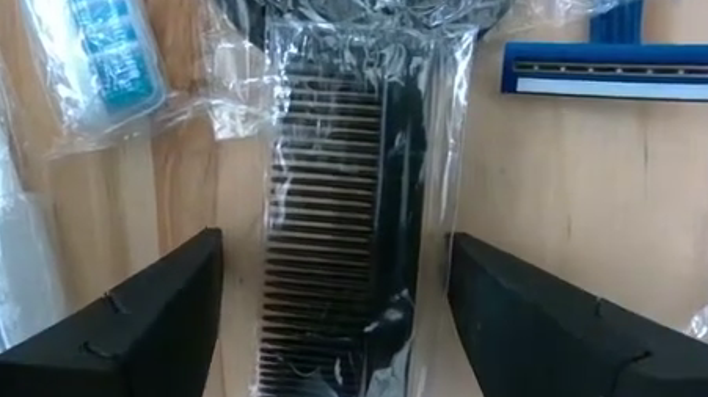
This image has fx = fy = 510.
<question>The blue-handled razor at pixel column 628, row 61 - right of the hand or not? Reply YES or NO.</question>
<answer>YES</answer>
